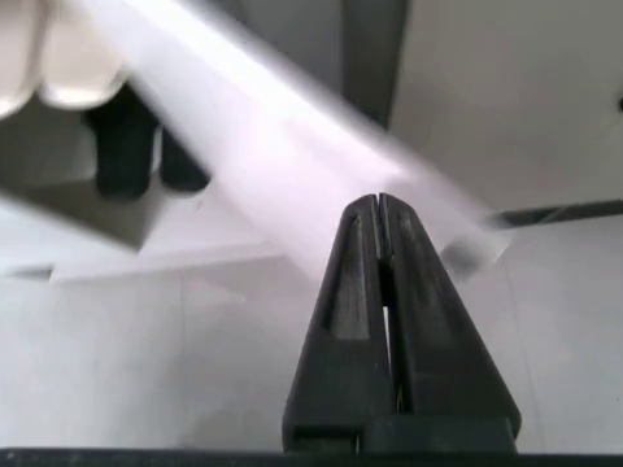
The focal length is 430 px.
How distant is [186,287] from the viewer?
103.4 cm

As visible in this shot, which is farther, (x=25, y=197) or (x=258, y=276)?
(x=258, y=276)

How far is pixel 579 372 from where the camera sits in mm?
963

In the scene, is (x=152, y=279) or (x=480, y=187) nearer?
(x=480, y=187)

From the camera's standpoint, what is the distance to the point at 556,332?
0.98m

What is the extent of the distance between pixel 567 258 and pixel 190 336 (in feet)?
3.05

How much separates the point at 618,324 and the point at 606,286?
9.7 cm

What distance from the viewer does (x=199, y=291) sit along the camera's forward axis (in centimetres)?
102.9

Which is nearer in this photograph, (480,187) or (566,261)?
(480,187)

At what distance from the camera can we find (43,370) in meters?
1.02

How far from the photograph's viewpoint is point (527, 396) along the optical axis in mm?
967

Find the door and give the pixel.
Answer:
[260,130]

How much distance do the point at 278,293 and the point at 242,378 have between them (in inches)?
8.22

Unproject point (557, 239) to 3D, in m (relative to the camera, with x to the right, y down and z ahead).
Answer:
(0.609, 0.015, 0.998)

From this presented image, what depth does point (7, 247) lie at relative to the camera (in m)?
0.74

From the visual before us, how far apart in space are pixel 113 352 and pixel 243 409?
0.33 meters

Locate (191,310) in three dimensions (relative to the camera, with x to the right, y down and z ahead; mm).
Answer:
(-279, 181, 1021)

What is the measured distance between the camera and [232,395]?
0.99 meters
